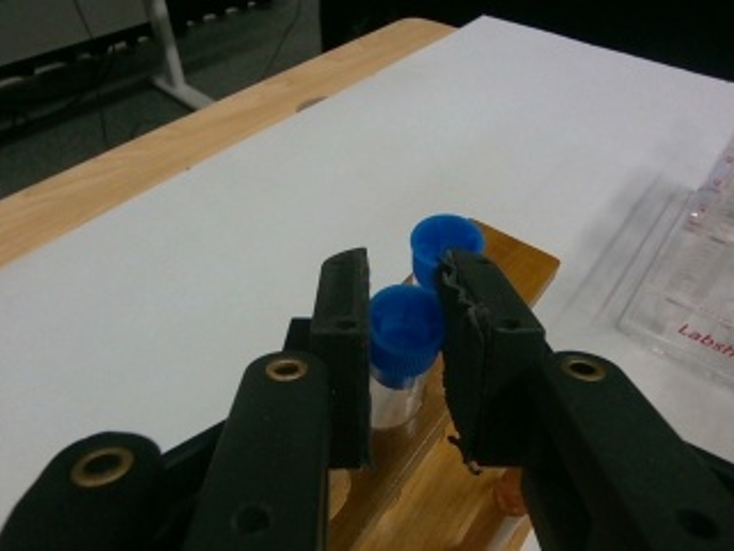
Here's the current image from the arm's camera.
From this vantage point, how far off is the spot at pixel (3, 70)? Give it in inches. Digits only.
65.8

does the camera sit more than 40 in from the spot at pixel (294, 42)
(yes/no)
yes

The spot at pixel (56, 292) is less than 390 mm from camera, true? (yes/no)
yes

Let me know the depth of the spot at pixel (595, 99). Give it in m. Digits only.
0.423

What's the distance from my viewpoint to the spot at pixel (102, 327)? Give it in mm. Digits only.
245

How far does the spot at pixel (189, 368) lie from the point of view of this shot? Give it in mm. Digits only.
231

